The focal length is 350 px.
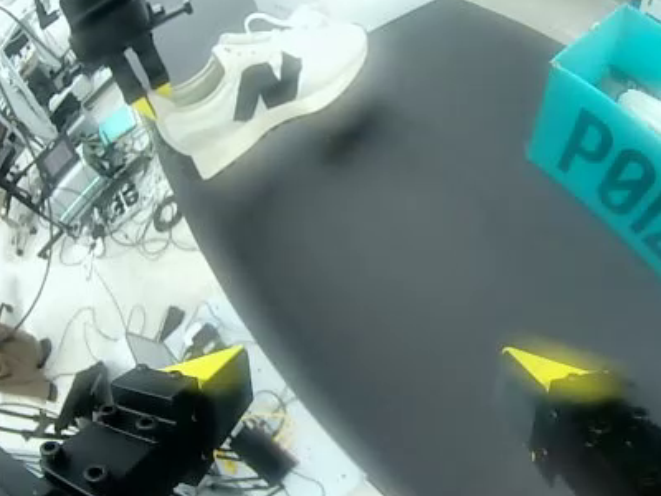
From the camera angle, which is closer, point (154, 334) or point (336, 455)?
point (336, 455)

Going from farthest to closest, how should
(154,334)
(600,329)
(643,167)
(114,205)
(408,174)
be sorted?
1. (114,205)
2. (154,334)
3. (408,174)
4. (600,329)
5. (643,167)

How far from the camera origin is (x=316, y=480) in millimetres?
864

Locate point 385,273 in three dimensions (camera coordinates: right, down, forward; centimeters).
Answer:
(6.1, 2.9, 38.6)

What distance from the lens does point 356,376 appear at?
1.152 feet

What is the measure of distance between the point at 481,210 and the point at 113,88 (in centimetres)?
329.0

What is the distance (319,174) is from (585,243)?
35.5 cm

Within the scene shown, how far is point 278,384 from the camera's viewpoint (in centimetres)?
101.2

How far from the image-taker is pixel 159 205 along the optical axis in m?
1.613

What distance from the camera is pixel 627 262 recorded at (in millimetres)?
304

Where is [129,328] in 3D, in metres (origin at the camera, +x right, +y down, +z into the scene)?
(-0.919, 0.368, 1.370)

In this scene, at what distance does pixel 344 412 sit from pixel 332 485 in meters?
0.728

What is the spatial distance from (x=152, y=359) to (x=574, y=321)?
1.151m

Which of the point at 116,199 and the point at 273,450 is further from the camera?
the point at 116,199

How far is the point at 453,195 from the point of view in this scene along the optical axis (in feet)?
1.317

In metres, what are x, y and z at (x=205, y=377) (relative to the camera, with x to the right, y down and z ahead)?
(-0.034, 0.034, 0.084)

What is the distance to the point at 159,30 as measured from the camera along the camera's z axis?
91.7cm

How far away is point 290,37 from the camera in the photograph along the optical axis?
35.9cm

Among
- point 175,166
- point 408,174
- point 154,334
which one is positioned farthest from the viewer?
point 154,334

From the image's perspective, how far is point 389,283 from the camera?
381 millimetres

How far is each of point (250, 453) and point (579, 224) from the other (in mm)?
1041

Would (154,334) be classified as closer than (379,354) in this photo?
No

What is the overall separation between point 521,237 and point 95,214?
6.959ft
